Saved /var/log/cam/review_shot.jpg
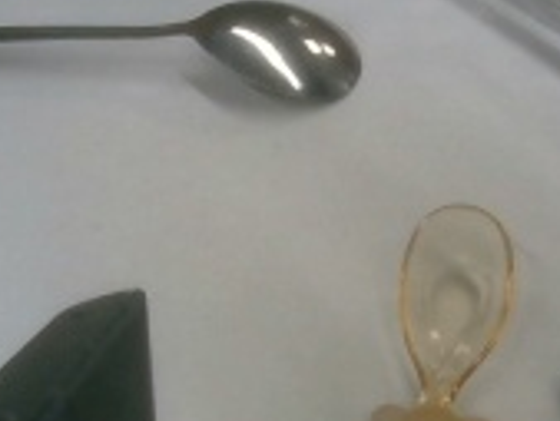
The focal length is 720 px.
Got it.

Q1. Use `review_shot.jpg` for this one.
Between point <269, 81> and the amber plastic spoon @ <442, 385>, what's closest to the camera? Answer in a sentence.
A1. The amber plastic spoon @ <442, 385> is closer to the camera.

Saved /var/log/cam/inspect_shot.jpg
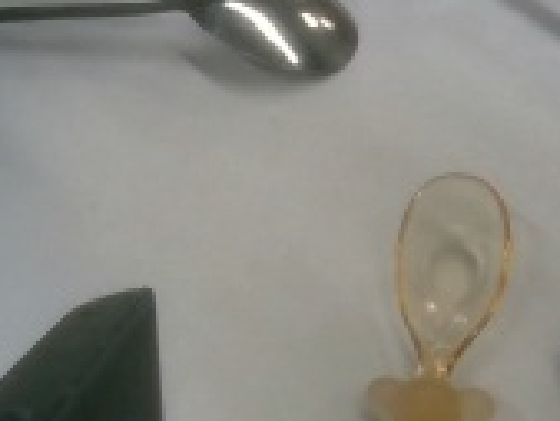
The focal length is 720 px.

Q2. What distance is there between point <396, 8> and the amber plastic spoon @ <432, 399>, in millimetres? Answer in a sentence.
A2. I'd say 134 millimeters.

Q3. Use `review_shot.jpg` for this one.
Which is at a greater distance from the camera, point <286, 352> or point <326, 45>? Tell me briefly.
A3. Point <326, 45>, I'd say.

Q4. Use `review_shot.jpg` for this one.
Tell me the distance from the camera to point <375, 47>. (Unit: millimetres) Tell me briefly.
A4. Looks like 235 millimeters.

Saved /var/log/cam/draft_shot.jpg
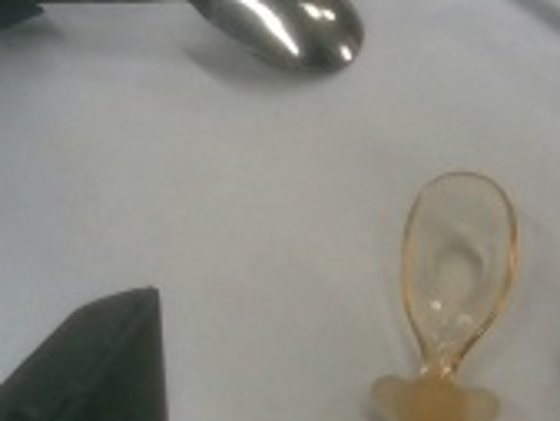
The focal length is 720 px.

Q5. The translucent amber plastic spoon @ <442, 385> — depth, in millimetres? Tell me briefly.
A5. Depth: 152 millimeters.

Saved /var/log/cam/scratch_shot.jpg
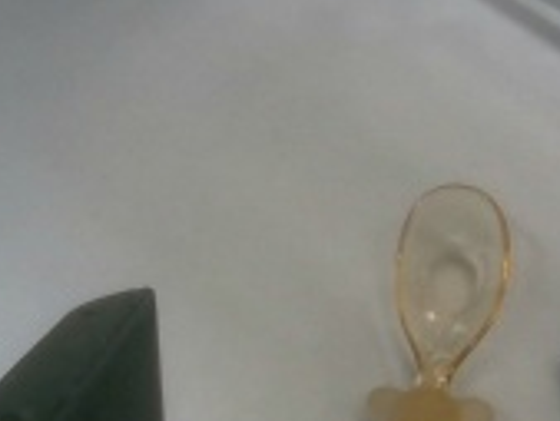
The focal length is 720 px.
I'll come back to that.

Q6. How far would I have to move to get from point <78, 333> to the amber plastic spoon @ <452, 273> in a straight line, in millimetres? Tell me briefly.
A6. ~114 millimeters

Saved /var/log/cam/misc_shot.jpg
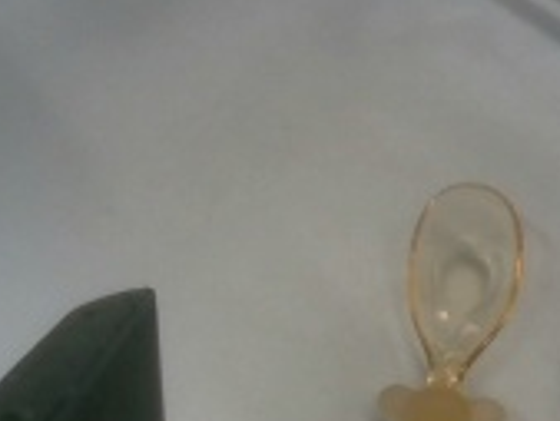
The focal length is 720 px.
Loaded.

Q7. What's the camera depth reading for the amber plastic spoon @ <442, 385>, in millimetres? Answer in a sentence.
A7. It's about 157 millimeters away.

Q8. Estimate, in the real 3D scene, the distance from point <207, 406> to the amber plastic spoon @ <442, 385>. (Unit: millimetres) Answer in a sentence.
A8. It comes to 56 millimeters.

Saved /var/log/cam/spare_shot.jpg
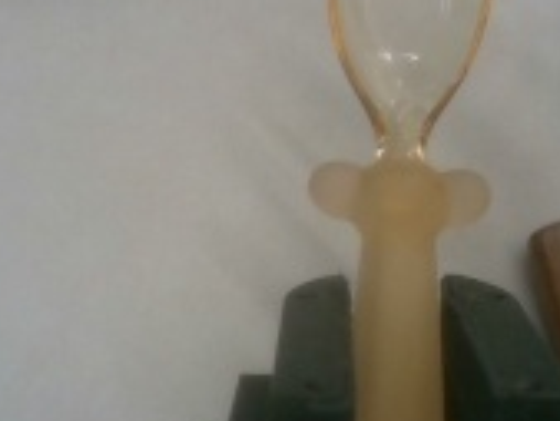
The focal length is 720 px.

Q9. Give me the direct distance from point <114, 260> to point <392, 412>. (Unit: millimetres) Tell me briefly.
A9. Around 93 millimeters.

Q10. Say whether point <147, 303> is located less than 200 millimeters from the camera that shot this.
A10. Yes.

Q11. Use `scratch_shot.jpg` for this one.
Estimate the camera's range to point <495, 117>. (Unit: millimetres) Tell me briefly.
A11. Depth: 206 millimeters.

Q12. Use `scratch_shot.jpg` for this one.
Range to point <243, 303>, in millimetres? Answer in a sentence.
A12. Point <243, 303> sits about 184 millimeters away.

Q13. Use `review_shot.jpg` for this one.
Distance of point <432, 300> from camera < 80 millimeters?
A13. No.

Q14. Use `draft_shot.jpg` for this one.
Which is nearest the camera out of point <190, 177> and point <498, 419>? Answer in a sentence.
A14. Pretty sure it's point <498, 419>.

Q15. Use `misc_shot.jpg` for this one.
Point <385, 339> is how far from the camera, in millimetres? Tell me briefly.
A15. Roughly 172 millimeters.

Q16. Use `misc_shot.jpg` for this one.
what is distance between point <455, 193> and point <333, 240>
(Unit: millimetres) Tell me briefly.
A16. Best guess: 36 millimeters.

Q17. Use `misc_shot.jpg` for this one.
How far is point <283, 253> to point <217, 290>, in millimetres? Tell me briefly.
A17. Best guess: 20 millimeters.

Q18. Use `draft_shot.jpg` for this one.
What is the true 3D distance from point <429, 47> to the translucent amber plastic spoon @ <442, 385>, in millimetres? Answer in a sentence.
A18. They're about 110 millimeters apart.

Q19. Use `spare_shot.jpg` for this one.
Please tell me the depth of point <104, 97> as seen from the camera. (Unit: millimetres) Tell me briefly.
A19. Around 175 millimeters.

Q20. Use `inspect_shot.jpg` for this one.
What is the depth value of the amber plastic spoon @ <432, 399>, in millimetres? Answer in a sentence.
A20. I'd say 149 millimeters.

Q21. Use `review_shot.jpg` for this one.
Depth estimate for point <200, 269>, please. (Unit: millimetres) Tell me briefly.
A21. About 194 millimeters from the camera.

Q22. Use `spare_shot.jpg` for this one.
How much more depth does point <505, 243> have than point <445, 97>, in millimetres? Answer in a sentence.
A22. Point <505, 243> is 44 millimeters farther back.

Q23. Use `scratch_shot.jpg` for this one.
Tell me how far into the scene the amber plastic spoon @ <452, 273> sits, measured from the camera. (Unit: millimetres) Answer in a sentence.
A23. It's about 179 millimeters away.

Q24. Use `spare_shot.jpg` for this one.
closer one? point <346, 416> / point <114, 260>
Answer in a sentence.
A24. That's point <346, 416>.

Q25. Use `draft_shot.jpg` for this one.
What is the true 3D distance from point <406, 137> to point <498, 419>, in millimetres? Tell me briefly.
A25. Roughly 83 millimeters in a straight line.

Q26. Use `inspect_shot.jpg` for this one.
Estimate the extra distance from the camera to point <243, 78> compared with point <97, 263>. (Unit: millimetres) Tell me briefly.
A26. Estimated 31 millimeters.

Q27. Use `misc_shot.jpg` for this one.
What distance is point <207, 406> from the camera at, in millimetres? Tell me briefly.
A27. 169 millimeters from the camera.

